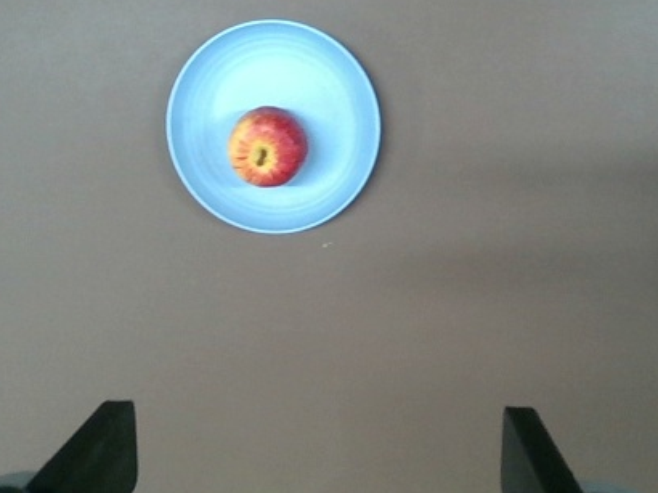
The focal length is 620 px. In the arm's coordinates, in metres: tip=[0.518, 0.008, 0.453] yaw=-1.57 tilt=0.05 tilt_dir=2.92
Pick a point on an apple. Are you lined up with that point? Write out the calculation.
Apple: at (267, 148)
Going straight down, the gripper lands at: (355, 204)
Error right in the picture ≈ -0.075 m
Error up in the picture ≈ 0.060 m
Picture right, in the arm's axes = (cos(yaw), sin(yaw)) = (cos(-1.57), sin(-1.57)) = (0.001, -1.000)
Picture up, in the arm's axes = (-sin(yaw), cos(yaw)) = (1.000, 0.001)
Move = error right · picture right + error up · picture up = -0.075 · (0.001, -1.000) + 0.060 · (1.000, 0.001) = (0.060, 0.075) m
Goal = tip + move = (0.518, 0.008) + (0.060, 0.075) = (0.578, 0.083) m
Distance to move = √(0.060² + 0.075²) = 0.096 m
Lined up (within 0.02 m)? 0.096 ≥ 0.02, so no
